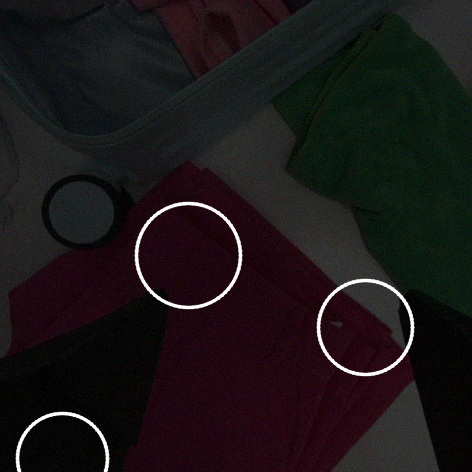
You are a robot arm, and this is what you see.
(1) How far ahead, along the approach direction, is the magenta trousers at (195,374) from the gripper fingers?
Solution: About 34 millimeters
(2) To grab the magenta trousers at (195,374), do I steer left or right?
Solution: Left
